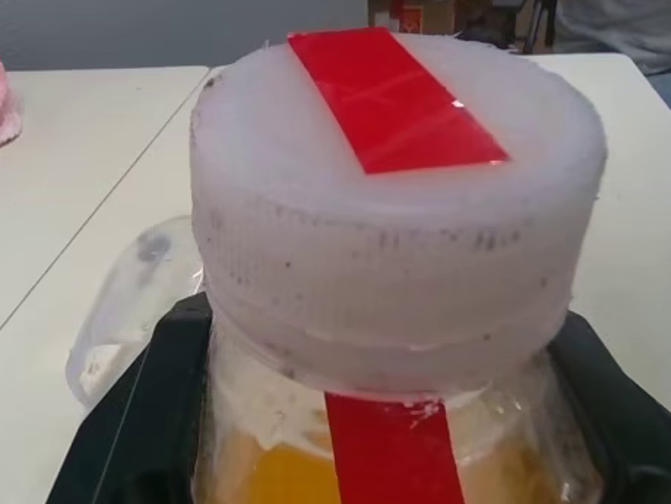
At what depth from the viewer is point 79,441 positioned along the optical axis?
0.198 feet

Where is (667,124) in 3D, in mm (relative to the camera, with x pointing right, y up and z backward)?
(244, 94, -436)

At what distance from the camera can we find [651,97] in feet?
1.582

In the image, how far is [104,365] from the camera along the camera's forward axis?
0.852 ft

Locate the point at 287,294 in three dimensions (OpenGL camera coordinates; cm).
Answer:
(-0.5, -0.4, -5.7)

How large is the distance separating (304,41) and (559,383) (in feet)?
0.180

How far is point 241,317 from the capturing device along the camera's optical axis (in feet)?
0.199

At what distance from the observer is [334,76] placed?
69mm

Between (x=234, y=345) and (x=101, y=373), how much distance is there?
21.9cm

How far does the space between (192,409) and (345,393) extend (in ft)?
0.055

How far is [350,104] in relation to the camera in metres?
0.063

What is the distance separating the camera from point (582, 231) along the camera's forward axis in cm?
6.3

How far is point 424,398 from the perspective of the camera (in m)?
0.062

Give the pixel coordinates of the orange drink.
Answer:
(275, 497)
